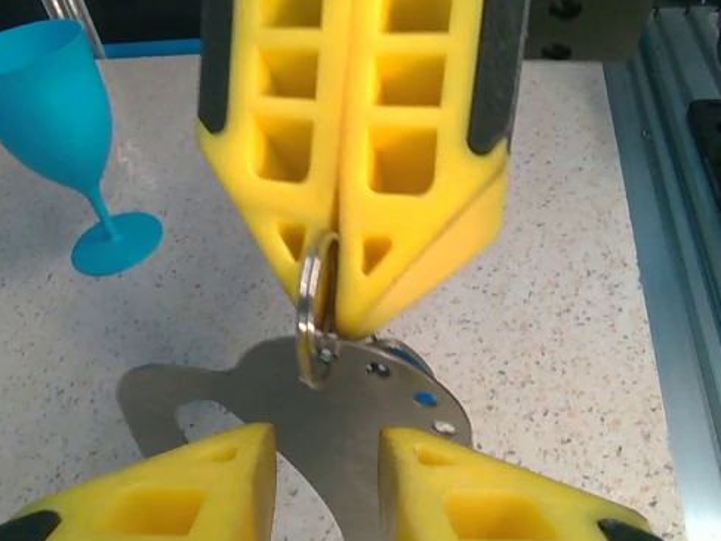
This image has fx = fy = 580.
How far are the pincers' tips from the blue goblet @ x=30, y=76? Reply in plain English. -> The gap from the gripper tips to the blue goblet @ x=30, y=76 is around 31.7 cm.
